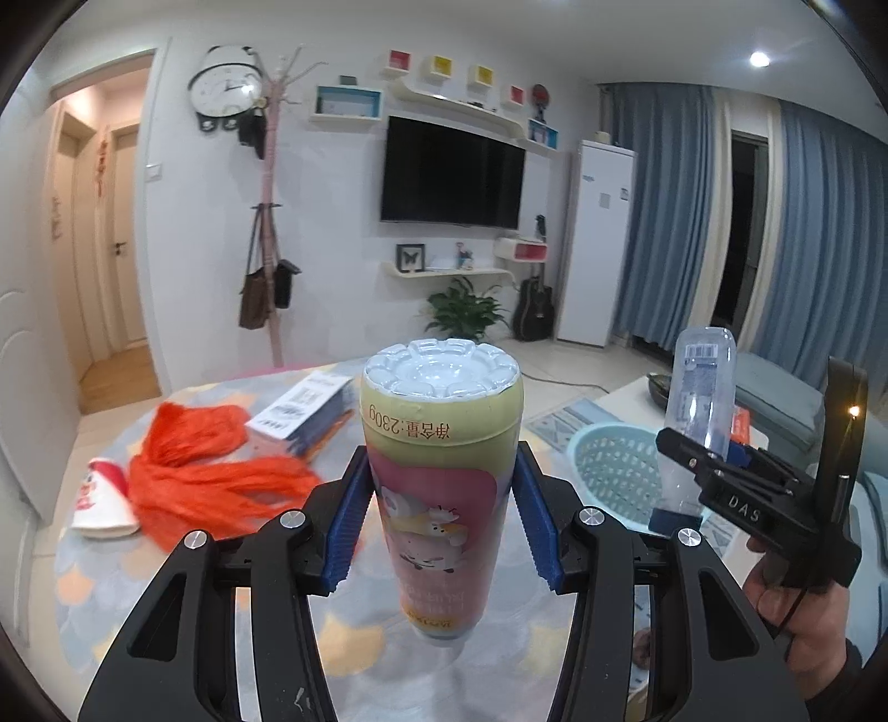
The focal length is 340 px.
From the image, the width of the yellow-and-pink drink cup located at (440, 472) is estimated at 41 millimetres.
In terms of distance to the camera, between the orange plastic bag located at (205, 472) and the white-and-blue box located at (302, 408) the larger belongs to the white-and-blue box.
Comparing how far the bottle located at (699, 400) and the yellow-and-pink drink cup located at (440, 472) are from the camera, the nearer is the yellow-and-pink drink cup.
